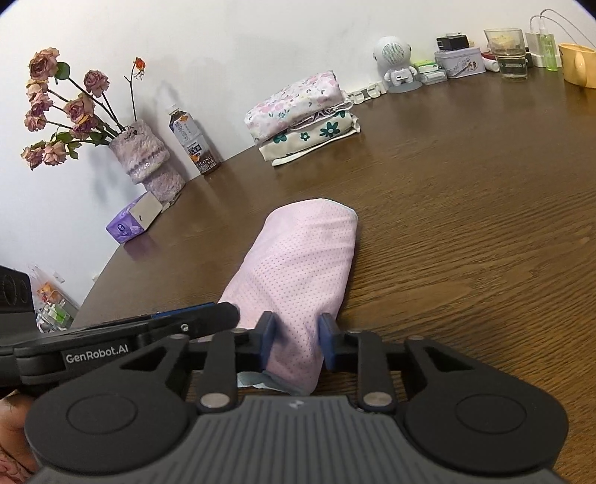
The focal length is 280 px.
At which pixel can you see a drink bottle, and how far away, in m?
(194,142), 0.636 m

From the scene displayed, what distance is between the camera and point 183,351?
7.7 cm

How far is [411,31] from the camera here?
1.499 feet

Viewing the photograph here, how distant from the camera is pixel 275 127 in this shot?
0.415 meters

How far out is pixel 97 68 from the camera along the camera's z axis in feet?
1.737

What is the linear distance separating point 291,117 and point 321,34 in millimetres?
311

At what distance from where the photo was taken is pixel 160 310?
31.5 cm

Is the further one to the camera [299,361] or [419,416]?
[299,361]

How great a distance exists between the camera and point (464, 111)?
326 mm

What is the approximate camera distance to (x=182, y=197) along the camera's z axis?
2.160ft

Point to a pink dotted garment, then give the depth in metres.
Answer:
(306, 261), 0.188 metres

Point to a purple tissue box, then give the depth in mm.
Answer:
(134, 220), 581 mm

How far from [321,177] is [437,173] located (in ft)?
0.521

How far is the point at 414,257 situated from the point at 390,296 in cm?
3.8

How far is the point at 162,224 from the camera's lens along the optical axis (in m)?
0.580

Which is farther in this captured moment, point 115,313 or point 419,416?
point 115,313

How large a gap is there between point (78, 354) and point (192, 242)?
333mm

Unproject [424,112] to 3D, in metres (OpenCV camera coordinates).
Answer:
(0.205, -0.225, 0.378)

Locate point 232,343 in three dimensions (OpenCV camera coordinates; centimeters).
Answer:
(-2.1, 3.0, 8.5)
